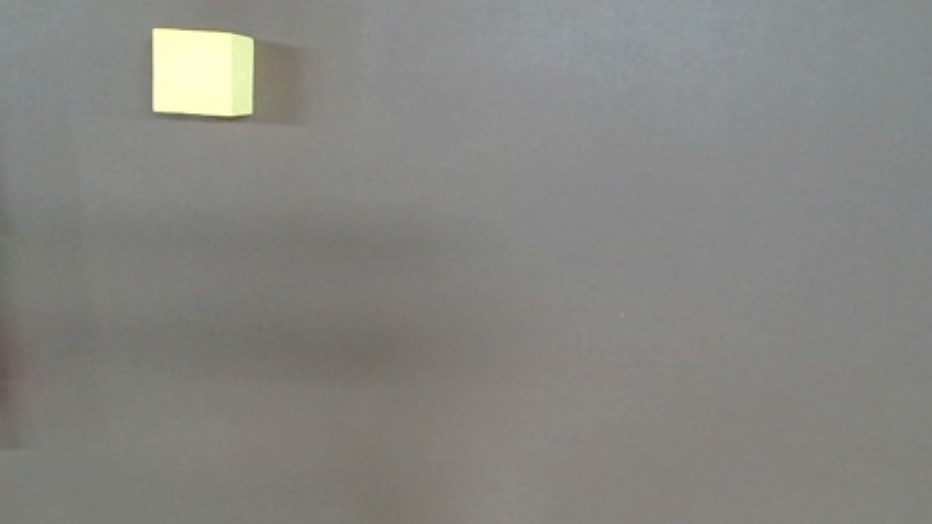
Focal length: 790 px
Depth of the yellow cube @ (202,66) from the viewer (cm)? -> 59.2
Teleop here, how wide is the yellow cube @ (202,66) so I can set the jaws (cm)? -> 7.5
